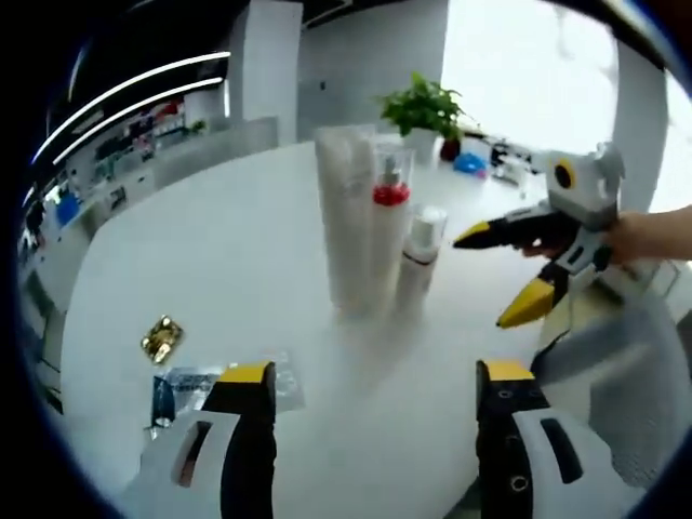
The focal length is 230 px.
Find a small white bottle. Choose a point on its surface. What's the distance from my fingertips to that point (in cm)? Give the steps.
Where the fingertips would meet: pixel (364, 354), depth ~ 12.4 cm
Small white bottle: pixel (424, 240), depth ~ 18.6 cm
Forward = object depth - fingertip depth = 18.6 - 12.4 = 6.2 cm
Right of the fingertips ~ 4.9 cm
Down from the fingertips ~ -7.2 cm
Straight-line distance = sqrt(forward**2 + right**2 + down**2) = sqrt(6.2**2 + 4.9**2 + (-7.2)**2) = 10.7 cm
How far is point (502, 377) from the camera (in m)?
0.08
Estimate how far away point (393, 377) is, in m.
0.20
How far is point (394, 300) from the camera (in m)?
0.27
